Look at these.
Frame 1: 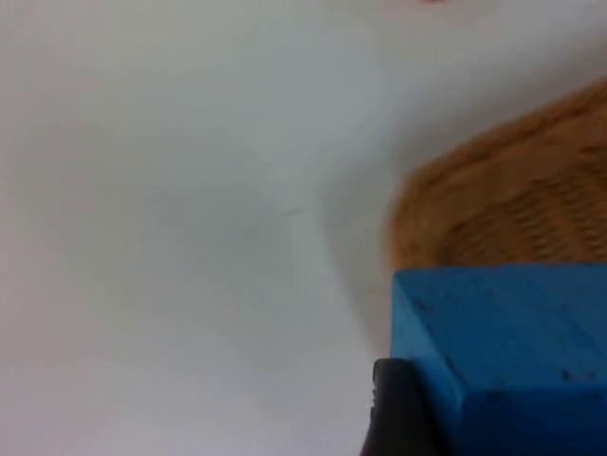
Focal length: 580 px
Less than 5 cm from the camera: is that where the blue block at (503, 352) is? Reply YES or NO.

NO

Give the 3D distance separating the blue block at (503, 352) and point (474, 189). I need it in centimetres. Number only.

19.5

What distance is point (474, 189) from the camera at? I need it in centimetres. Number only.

27.9

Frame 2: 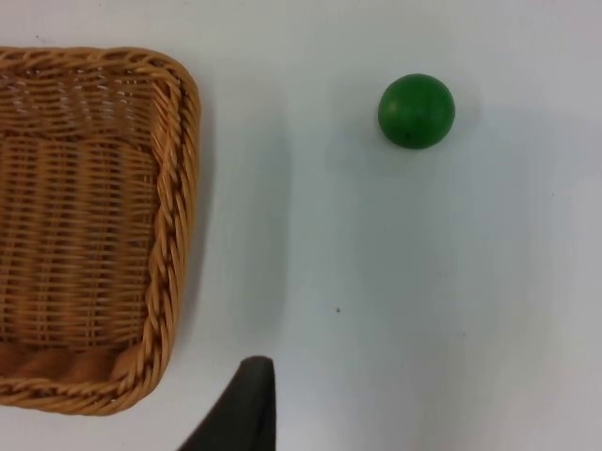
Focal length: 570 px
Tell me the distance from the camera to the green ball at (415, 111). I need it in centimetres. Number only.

33.1

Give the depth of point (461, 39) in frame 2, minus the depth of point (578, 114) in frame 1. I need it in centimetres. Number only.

11.9

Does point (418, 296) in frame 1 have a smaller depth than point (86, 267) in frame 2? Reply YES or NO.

YES

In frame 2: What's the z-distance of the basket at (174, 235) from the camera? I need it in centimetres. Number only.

29.2

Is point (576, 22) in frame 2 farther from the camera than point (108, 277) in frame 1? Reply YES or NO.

YES

